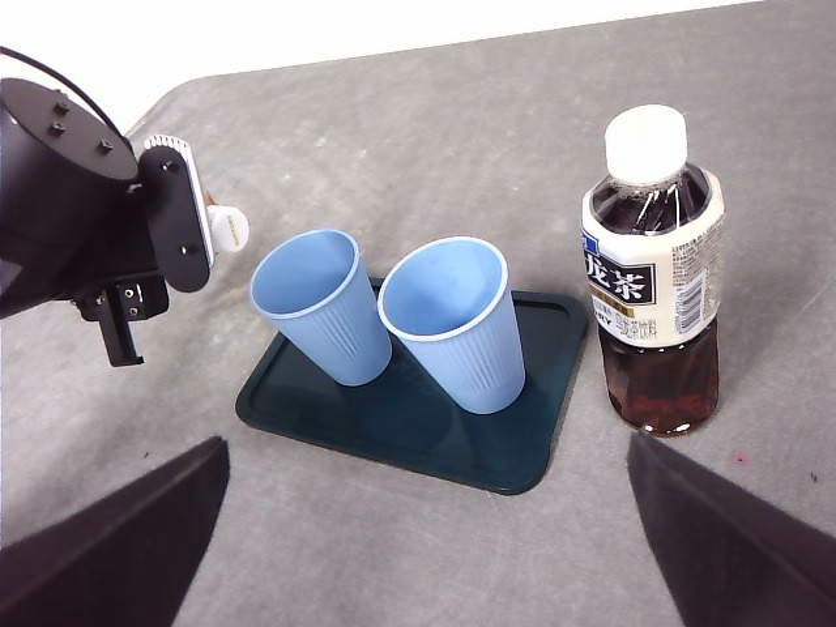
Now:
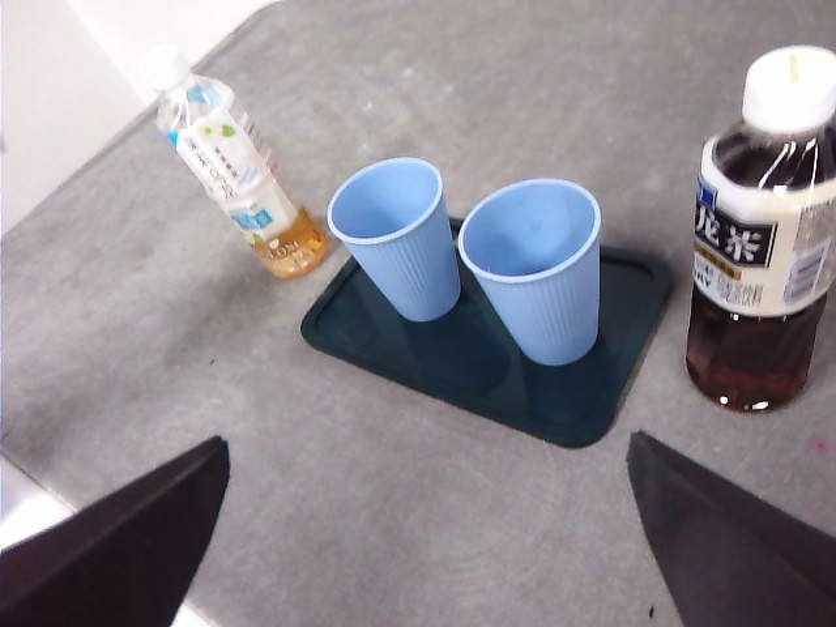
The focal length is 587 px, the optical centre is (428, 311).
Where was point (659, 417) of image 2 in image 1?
[591, 452]
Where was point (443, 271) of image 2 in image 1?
[372, 332]
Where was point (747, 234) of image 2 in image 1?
[631, 276]
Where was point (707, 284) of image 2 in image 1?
[608, 322]
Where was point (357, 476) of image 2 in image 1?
[306, 555]
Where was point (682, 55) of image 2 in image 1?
[572, 104]
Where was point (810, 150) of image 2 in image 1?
[671, 195]
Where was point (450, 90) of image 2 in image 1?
[363, 155]
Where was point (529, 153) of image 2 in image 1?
[444, 208]
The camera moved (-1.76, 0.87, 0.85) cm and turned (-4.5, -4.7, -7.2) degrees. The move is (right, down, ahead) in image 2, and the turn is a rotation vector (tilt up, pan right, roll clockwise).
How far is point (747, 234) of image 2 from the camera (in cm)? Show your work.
Match in image 1: (631, 276)
Lens distortion: small
Without the rotation = (631, 276) rotated by (4.5, 4.7, 7.2) degrees = (694, 258)
Shift in x = 694 - 747 = -53 px
Pixels from centre = 694 - 428 = 266 px
Depth = (focal length × move right - pixels from centre × move ahead) / shift = (587 × (-1.76) - 266 × 0.85) / (-53) = (-1033.12 - 226.1) / (-53) = -1259.22 / (-53) = 23.8 cm
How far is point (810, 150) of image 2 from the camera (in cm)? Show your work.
Match in image 1: (671, 195)
Lens distortion: small
Without the rotation = (671, 195) rotated by (4.5, 4.7, 7.2) degrees = (751, 177)
Shift in x = 751 - 810 = -59 px
Pixels from centre = 751 - 428 = 323 px
Depth = (focal length × move right - pixels from centre × move ahead) / shift = (587 × (-1.76) - 323 × 0.85) / (-59) = (-1033.12 - 274.55) / (-59) = -1307.67 / (-59) = 22.2 cm
